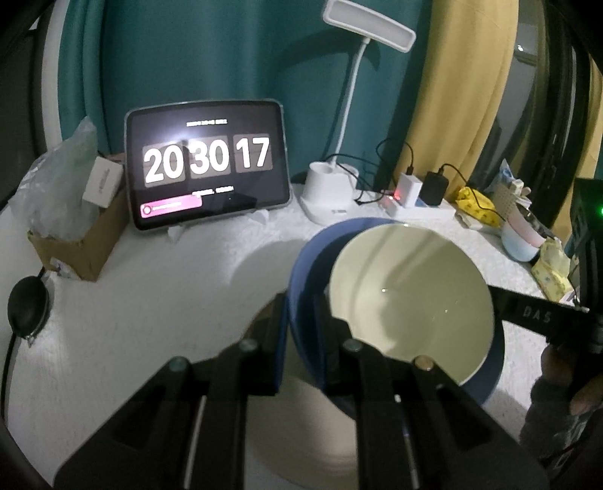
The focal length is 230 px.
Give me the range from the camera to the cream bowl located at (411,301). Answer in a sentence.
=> The picture puts the cream bowl located at (411,301) at a depth of 6.6in.
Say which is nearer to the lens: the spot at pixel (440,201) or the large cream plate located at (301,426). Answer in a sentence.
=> Comparing the spot at pixel (440,201) with the large cream plate located at (301,426), the nearer to the camera is the large cream plate located at (301,426).
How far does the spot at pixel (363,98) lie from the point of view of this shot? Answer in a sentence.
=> The spot at pixel (363,98) appears at a camera distance of 13.3in.
